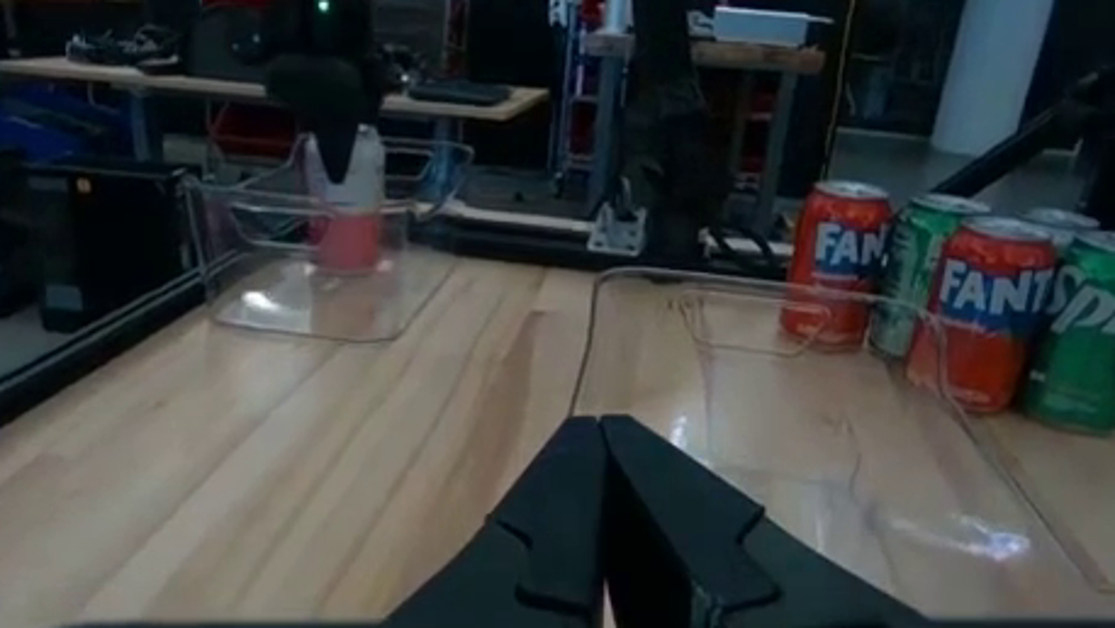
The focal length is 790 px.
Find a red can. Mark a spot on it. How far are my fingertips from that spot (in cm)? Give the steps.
Where the fingertips would meet: at (592, 455), depth ≈ 11.0 cm
Red can: at (996, 264), depth ≈ 49.1 cm
Ahead = object depth - fingertip depth = 49.1 - 11.0 = 38.1 cm
Right of the fingertips ≈ 28.9 cm
Down from the fingertips ≈ -5.3 cm
Distance = sqrt(ahead^2 + right^2 + down^2) = sqrt(38.1^2 + 28.9^2 + (-5.3)^2) = 48.1 cm
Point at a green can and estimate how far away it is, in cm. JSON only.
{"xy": [1111, 298], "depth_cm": 47.7}
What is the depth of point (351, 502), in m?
0.395
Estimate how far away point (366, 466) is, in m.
0.426
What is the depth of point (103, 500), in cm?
38.3
